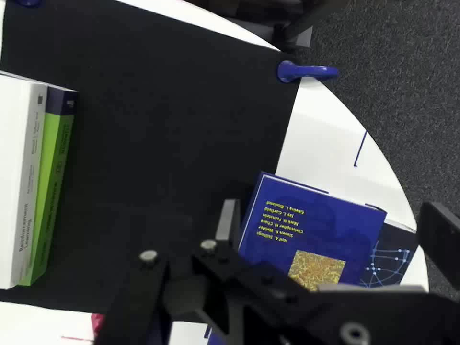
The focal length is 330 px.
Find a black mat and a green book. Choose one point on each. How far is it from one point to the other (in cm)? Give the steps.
Black mat: pixel (162, 133), depth: about 44.7 cm
Green book: pixel (51, 201), depth: about 41.8 cm
Offset in the image plane: about 16.1 cm
Depth offset = 44.7 - 41.8 = 2.9 cm
Distance = sqrt(offset in the image plane^2 + depth offset^2) = sqrt(16.1^2 + 2.9^2) = 16.4 cm
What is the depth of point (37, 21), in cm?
39.4
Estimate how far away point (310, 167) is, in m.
0.496
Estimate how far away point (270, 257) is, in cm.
42.7
